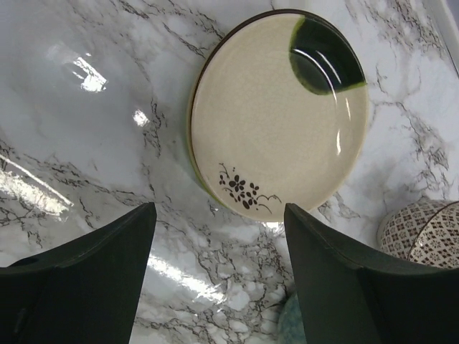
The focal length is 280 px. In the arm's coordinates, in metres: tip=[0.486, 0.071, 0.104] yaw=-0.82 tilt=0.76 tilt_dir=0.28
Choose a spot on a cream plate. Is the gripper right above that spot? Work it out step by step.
Cream plate: at (280, 103)
Where the gripper would land: (181, 178)
Offset right in the image ≈ 0.074 m
Offset up in the image ≈ 0.057 m
Image right, in the arm's axes = (cos(yaw), sin(yaw)) = (cos(-0.82), sin(-0.82)) = (0.682, -0.731)
Image up, in the arm's axes = (-sin(yaw), cos(yaw)) = (0.731, 0.682)
Move = offset right × image right + offset up × image up = 0.074 × (0.682, -0.731) + 0.057 × (0.731, 0.682) = (0.092, -0.015) m
Goal = tip + move = (0.486, 0.071) + (0.092, -0.015) = (0.578, 0.056) m
Length of the move = √(0.092² + (-0.015)²) = 0.093 m
Lined up (within 0.02 m)? 0.093 ≥ 0.02, so no
